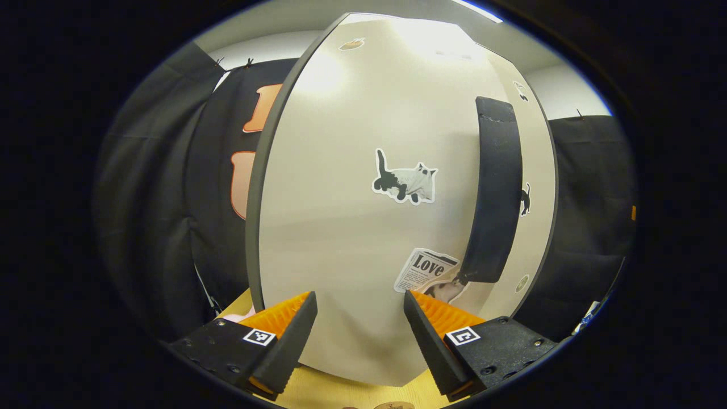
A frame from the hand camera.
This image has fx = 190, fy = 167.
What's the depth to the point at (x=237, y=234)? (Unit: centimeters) It's roughly 62.3 centimeters from the lens.
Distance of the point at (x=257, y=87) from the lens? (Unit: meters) Roughly 0.584 meters.
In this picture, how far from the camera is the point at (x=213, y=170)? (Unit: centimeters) The point at (x=213, y=170) sits about 57.8 centimeters away.
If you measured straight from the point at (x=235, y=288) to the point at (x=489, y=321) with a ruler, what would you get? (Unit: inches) approx 38.2 inches
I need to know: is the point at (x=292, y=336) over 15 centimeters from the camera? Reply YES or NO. NO
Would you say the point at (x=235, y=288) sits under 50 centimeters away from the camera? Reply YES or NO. NO
